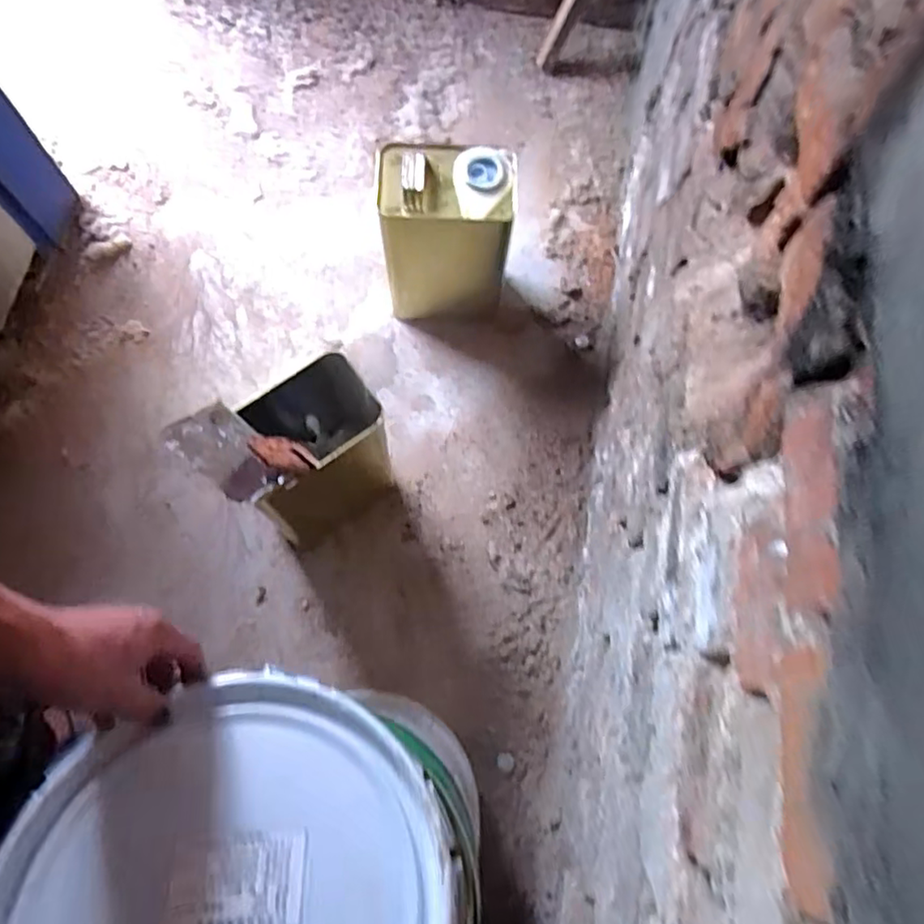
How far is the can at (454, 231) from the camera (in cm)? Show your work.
Edges: (432, 144), (432, 316)
True span ≈ 23.8 cm
Span in pixels = 316 − 144 = 172 px
Focal length ≈ 640 px
Distance = focal length × true span / span in pixels = 640 × 23.8 / 172 = 88.6 cm
